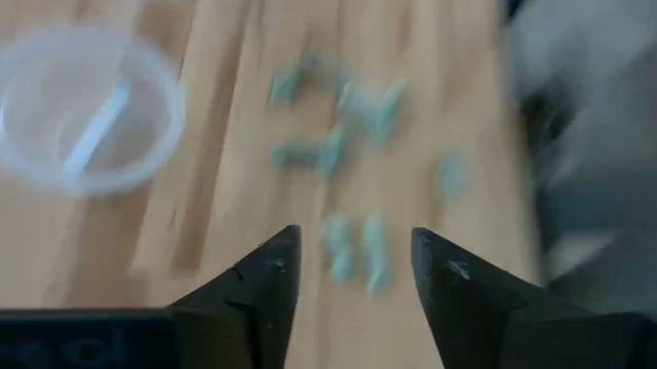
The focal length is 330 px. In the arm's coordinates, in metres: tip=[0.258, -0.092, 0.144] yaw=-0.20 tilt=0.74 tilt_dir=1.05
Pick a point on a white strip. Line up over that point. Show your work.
White strip: at (101, 123)
Where the gripper would land: (287, 280)
Offset right in the picture: about -0.143 m
Offset up in the picture: about 0.106 m
Picture right, in the arm's axes = (cos(yaw), sin(yaw)) = (cos(-0.20), sin(-0.20)) = (0.980, -0.199)
Picture up, in the arm's axes = (-sin(yaw), cos(yaw)) = (0.199, 0.980)
Move = offset right * picture right + offset up * picture up = -0.143 * (0.980, -0.199) + 0.106 * (0.199, 0.980) = (-0.119, 0.132) m
Goal = tip + move = (0.258, -0.092) + (-0.119, 0.132) = (0.139, 0.040) m
Length of the move = sqrt((-0.119)^2 + 0.132^2) = 0.178 m
Already lined up (within 0.02 m)? 0.178 >= 0.02, so no
